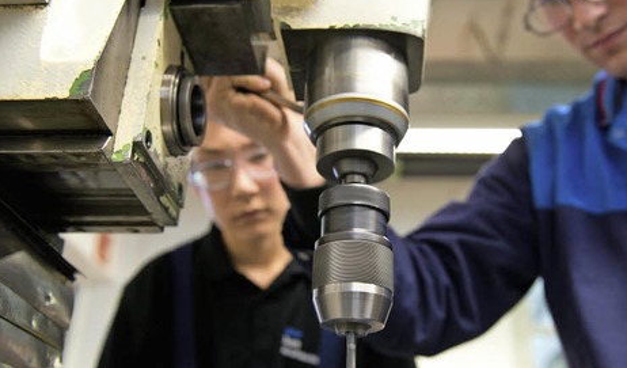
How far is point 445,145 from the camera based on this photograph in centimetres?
141

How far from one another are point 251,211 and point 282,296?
0.76 feet

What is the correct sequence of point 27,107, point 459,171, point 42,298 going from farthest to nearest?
point 459,171 > point 42,298 > point 27,107

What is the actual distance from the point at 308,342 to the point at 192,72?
38.5 inches

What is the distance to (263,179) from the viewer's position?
1.57 m

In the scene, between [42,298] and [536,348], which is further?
[536,348]

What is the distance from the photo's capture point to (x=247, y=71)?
0.78 meters

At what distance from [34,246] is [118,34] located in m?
0.23

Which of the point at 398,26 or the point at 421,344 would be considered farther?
the point at 421,344

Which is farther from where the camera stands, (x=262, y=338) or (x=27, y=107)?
(x=262, y=338)

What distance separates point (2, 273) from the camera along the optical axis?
606 mm

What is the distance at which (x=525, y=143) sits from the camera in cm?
131

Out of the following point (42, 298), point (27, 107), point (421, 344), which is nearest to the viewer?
point (27, 107)

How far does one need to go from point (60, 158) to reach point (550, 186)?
932mm

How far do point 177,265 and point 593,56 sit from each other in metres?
1.14

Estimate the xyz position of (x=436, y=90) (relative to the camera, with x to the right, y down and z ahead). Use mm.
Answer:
(530, -404, 2844)

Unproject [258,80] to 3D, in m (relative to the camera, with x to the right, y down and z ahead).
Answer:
(-0.07, -0.13, 0.83)

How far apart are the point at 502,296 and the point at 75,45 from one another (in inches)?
36.0

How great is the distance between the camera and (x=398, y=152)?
0.62m

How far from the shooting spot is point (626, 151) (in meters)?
1.17

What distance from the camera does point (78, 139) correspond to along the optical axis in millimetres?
580

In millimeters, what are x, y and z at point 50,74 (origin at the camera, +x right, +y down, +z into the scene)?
(-213, -89, 552)

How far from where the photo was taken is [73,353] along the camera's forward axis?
3114mm
